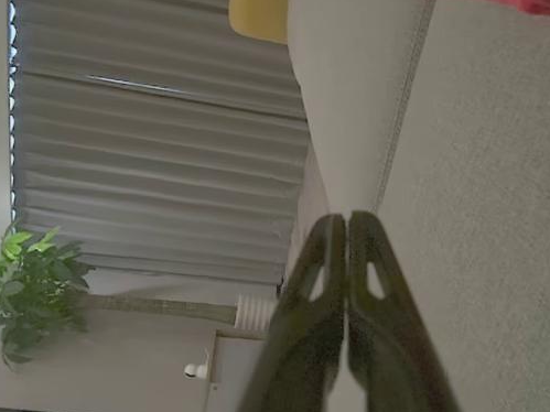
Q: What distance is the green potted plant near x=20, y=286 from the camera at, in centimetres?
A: 341.9
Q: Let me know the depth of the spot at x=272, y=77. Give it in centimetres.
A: 385.2
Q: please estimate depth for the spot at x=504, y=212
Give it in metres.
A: 0.230
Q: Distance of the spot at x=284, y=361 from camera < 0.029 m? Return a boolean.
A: false
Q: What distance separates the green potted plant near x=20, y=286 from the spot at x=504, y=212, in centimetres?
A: 359.7
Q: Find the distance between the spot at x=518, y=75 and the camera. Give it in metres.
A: 0.234
